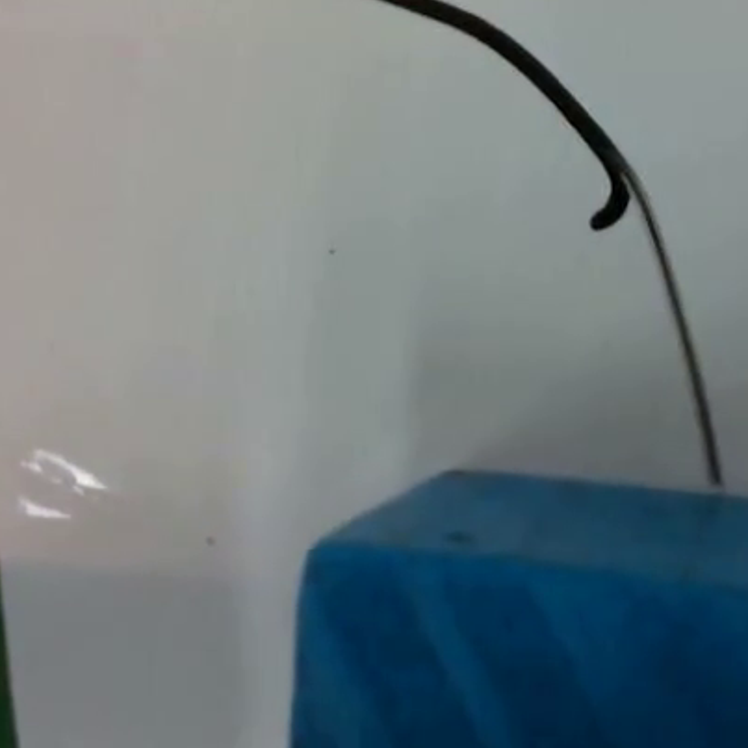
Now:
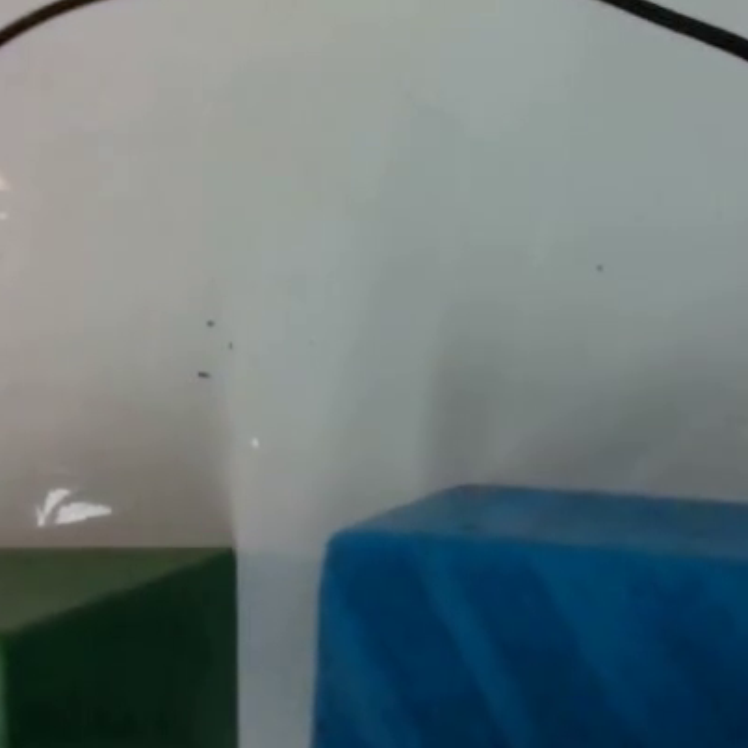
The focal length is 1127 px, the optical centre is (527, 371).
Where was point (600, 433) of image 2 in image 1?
[348, 419]
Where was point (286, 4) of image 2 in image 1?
[7, 0]
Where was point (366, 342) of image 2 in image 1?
[112, 341]
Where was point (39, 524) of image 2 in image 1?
out of view
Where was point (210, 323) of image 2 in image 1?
out of view
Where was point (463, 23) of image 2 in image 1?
[182, 8]
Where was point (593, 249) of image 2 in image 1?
[328, 233]
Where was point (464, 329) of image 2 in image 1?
[208, 322]
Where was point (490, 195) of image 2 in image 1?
[224, 184]
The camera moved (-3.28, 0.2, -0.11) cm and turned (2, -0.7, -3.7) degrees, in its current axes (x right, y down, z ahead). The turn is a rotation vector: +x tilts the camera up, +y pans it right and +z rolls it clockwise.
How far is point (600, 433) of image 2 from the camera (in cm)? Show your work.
Same point in image 1: (348, 419)
Lens distortion: small
With the camera's turn undone = (348, 419) rotated by (-2, 0.7, 3.7) degrees = (358, 447)
Shift in x = 358 − 600 = -242 px
Pixels from centre = 358 − 527 = -169 px
Depth = (focal length × move right − pixels from centre × move ahead) / shift = (1127 × (-3.28) − (-169) × (-0.11)) / (-242) = (-3696.56 − 18.59) / (-242) = -3715.15 / (-242) = 15.4 cm
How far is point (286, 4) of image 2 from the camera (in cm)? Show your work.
Same point in image 1: (7, 0)
Lens distortion: too large to triangulate
Depth ≈ 16.4 cm
